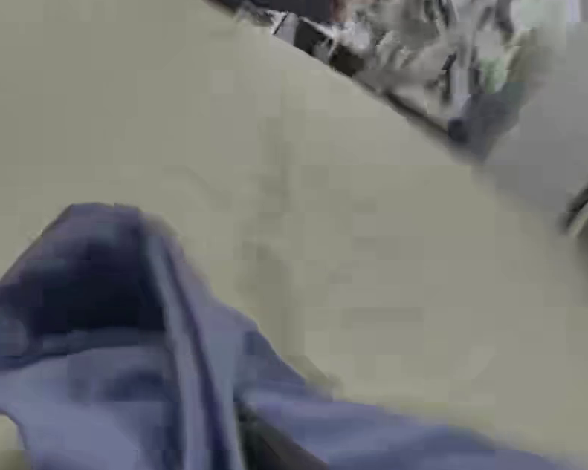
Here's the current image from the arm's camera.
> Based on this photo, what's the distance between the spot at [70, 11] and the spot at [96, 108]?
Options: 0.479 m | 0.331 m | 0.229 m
0.229 m
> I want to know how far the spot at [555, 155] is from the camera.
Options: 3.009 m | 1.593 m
3.009 m
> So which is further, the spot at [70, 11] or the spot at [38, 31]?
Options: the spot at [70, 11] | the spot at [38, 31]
the spot at [70, 11]
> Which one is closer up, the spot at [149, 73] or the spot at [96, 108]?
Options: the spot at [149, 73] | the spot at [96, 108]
the spot at [96, 108]
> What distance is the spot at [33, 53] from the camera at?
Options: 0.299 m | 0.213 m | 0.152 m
0.299 m
